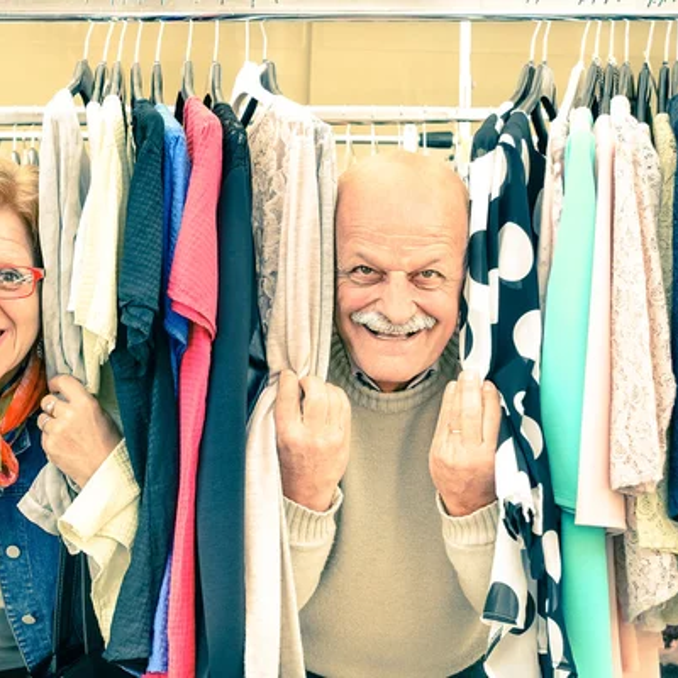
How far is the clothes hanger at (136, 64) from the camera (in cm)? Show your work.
Opposite edges: (137, 21), (137, 102)
Real span ≈ 13.9 cm
Apparent span = 102 - 21 = 81 px
Focal length ≈ 1200 px
Depth = focal length × real span / apparent span = 1200 × 13.9 / 81 = 205.9 cm
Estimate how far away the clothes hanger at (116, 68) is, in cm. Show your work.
Opposite edges: (127, 21), (111, 95)
Real span ≈ 13.1 cm
Apparent span = √((127 - 111)² + (95 - 21)²) = 76 px
Depth = focal length × real span / apparent span = 1200 × 13.1 / 76 = 206.8 cm
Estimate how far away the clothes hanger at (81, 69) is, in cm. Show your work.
Opposite edges: (94, 23), (71, 94)
Real span ≈ 12.9 cm
Apparent span = √((94 - 71)² + (94 - 23)²) = 75 px
Depth = focal length × real span / apparent span = 1200 × 12.9 / 75 = 206.4 cm
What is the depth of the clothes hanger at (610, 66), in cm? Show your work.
Opposite edges: (614, 22), (607, 113)
Real span ≈ 15.4 cm
Apparent span = √((614 - 607)² + (113 - 22)²) = 91 px
Depth = focal length × real span / apparent span = 1200 × 15.4 / 91 = 203.1 cm
